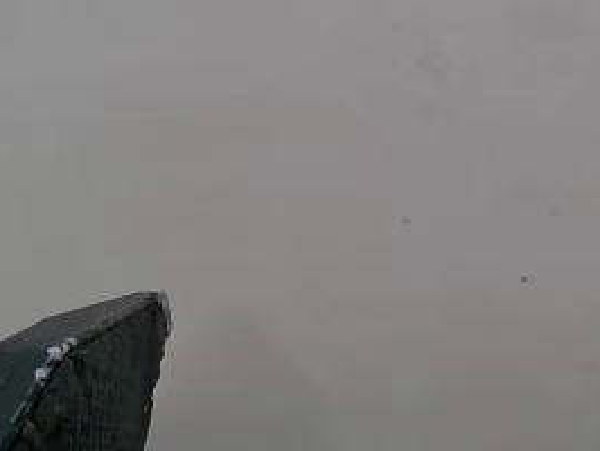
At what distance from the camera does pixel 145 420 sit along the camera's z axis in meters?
0.10

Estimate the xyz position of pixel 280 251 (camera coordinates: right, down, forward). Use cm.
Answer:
(-0.2, 0.4, 12.5)

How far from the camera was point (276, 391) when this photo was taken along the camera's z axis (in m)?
0.11

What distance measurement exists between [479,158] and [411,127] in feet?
0.04

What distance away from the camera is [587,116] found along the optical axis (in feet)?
0.47

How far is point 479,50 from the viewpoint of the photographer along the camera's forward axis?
158mm

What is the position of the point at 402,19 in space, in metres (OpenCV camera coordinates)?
(0.019, -0.038, 0.166)

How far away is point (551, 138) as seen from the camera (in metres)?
0.14

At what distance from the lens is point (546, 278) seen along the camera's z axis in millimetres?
119

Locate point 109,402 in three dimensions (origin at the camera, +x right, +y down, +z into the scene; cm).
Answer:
(-1.8, 1.7, 8.6)

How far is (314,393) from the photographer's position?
0.354 ft

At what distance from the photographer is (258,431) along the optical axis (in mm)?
104

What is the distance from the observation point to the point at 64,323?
86 mm

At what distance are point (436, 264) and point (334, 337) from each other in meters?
0.02
